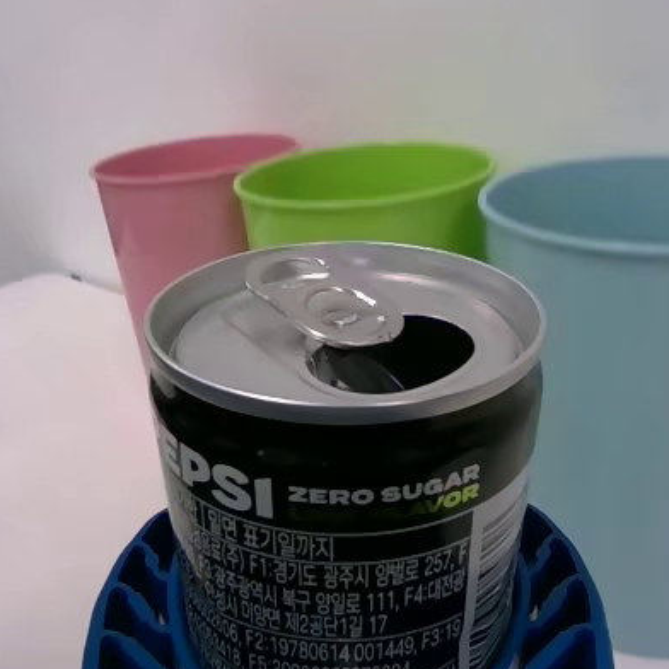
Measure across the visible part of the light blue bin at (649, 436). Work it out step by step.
Actual span ≈ 26.6 cm
Edge pixels: (619, 159), (619, 647)
Span in pixels = 647 - 159 = 488 px
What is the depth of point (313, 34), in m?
0.528
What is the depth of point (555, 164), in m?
0.389
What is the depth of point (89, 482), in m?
0.533
